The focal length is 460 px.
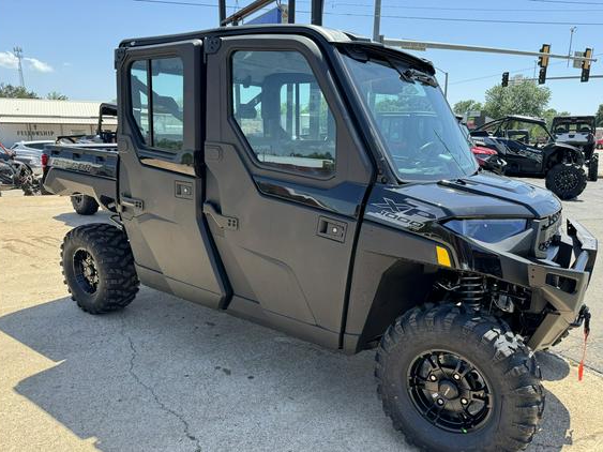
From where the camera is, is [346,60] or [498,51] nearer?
[346,60]

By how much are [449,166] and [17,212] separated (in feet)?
30.9

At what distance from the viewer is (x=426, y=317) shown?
95.5 inches

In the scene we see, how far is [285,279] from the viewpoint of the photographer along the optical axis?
115 inches

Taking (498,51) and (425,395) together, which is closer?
(425,395)

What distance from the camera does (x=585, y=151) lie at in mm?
15030

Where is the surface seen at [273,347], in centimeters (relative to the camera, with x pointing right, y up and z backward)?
(-23, -99, -377)

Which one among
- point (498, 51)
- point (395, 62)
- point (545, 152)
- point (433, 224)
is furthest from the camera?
point (498, 51)

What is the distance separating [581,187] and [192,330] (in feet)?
40.8

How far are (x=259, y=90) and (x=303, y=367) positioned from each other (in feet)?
6.66

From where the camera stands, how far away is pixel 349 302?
8.79 ft

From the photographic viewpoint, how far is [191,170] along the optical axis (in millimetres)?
3230

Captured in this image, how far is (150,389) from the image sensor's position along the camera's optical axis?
3.16 meters

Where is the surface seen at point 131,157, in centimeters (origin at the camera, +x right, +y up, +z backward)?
(-135, 54, -368)

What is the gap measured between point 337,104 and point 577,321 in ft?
6.26

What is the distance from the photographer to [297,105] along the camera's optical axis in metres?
2.81

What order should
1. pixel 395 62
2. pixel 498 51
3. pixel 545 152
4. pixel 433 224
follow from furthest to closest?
pixel 498 51 → pixel 545 152 → pixel 395 62 → pixel 433 224

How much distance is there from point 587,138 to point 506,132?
2570 mm

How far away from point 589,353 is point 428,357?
217 cm

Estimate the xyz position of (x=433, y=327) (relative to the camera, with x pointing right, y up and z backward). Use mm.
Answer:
(686, -527, -2378)

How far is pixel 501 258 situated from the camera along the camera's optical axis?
2196 millimetres

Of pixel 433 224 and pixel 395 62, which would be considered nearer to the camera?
pixel 433 224

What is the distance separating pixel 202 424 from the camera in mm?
2781
